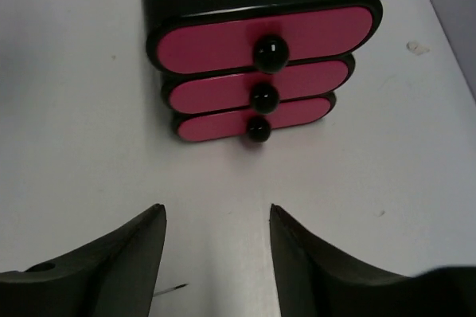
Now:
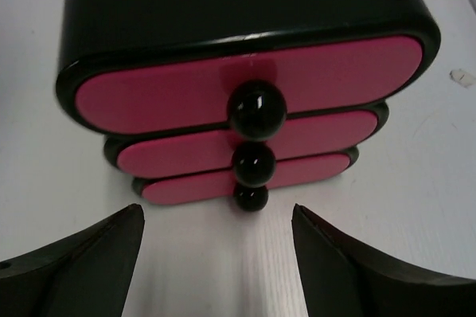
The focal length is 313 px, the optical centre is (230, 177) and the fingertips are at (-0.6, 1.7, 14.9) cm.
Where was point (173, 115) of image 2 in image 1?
[215, 60]
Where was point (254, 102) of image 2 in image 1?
[270, 47]
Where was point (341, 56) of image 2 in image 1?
[322, 19]
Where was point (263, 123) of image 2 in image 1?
[275, 62]
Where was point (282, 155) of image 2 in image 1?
[283, 96]
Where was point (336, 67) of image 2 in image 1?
[319, 27]
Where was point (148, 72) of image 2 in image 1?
[205, 28]
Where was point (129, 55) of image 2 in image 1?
[195, 17]
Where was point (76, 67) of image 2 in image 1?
[163, 24]
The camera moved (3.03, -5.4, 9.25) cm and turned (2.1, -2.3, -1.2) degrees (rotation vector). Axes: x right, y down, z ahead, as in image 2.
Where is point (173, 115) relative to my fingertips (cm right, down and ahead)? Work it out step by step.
Same point in image 1: (215, 60)
Lens distortion: small
With the camera's turn undone = (215, 60) rotated by (-2.1, 2.3, 1.2) degrees = (230, 73)
Shift in x = 230 − 173 = 57 px
Pixels from centre = 230 − 230 = 0 px
Depth = (focal length × move right − pixels from centre × move ahead) ÷ shift = (313 × 3.03 − 0 × 9.25) ÷ 57 = (948.39 − 0) ÷ 57 = 948.39 ÷ 57 = 16.6 cm
Right of the camera = (x − centre x) × depth ÷ focal length = (173 − 230) × 16.6 ÷ 313 = -3.0 cm
Down from the camera = (y − centre y) × depth ÷ focal length = (115 − 177) × 16.6 ÷ 313 = -3.3 cm
From the fingertips = (right, down, depth) − fingertips = (-3.0, -3.3, 16.6) − (-0.6, 1.7, 14.9) = (-2.4, -5.0, 1.7) cm
If I closed now, would that point be between the fingertips? no
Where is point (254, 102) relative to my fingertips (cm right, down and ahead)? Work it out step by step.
Same point in image 1: (270, 47)
Lens distortion: small
With the camera's turn undone = (270, 47) rotated by (-2.1, 2.3, 1.2) degrees = (285, 60)
Shift in y = 60 − 102 = -42 px
Pixels from centre = 60 − 177 = -117 px
Depth = (focal length × move down − pixels from centre × move ahead) ÷ shift = (313 × (-5.4) − (-117) × 9.25) ÷ (-42) = (-1690.2 − (-1082.25)) ÷ (-42) = -607.95 ÷ (-42) = 14.5 cm
Right of the camera = (x − centre x) × depth ÷ focal length = (254 − 230) × 14.5 ÷ 313 = 1.1 cm
Down from the camera = (y − centre y) × depth ÷ focal length = (102 − 177) × 14.5 ÷ 313 = -3.5 cm
From the fingertips = (right, down, depth) − fingertips = (1.1, -3.5, 14.5) − (-0.6, 1.7, 14.9) = (1.7, -5.2, -0.4) cm
If I closed now, would that point be between the fingertips? no
